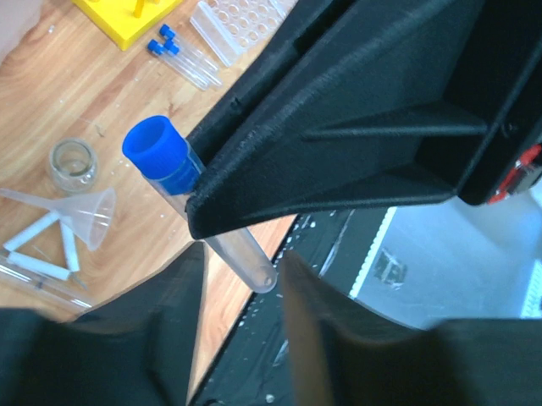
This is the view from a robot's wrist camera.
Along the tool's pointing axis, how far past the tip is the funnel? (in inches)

5.3 in

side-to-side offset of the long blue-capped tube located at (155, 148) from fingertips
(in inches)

Left: 0.7 in

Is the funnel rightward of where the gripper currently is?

No

